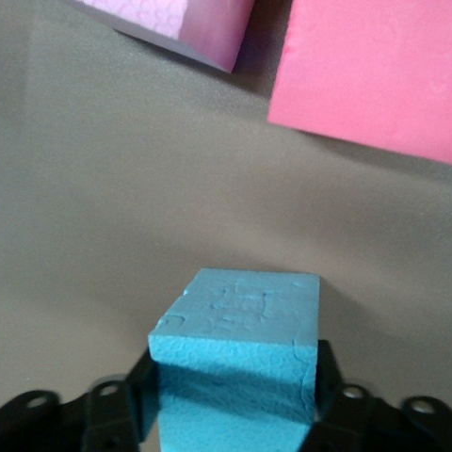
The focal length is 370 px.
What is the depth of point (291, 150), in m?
0.163
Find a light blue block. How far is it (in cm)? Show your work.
Position in the image: (234, 344)
Endpoints: (154, 360), (315, 360)
Apparent span = 315 - 154 = 161 px
Real span ≈ 5.6 cm
Distance from the camera = focal length × real span / apparent span = 370 × 5.6 / 161 = 12.9 cm
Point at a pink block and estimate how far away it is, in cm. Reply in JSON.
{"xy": [399, 75], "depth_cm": 9.6}
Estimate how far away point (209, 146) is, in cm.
16.8
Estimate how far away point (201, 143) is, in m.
0.169
